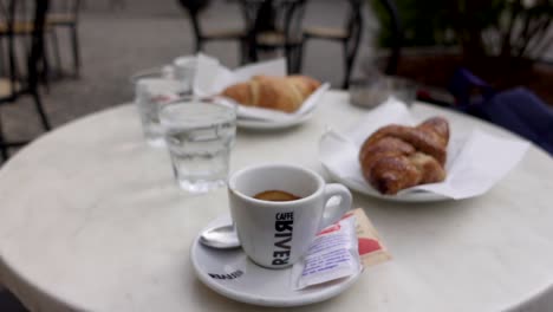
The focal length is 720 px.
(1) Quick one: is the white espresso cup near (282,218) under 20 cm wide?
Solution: Yes.
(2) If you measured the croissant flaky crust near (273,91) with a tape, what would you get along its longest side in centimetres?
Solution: 11.5 cm.
